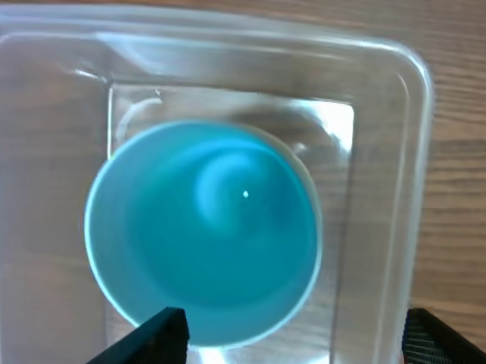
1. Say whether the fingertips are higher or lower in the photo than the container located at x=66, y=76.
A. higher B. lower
B
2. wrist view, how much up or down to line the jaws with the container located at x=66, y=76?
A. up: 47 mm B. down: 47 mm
A
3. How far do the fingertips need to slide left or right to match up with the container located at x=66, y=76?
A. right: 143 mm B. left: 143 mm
B
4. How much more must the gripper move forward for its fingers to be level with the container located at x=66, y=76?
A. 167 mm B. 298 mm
A
